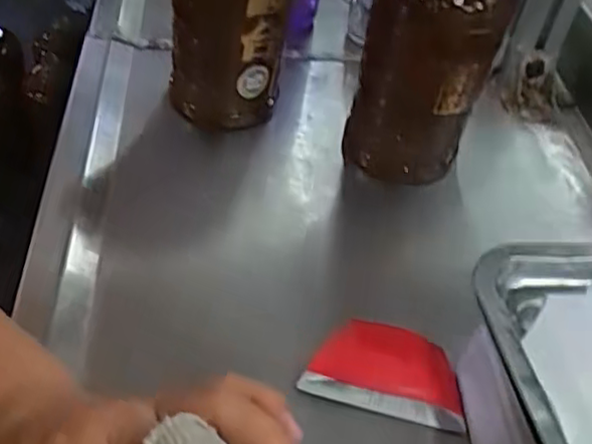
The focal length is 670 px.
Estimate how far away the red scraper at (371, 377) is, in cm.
38.3
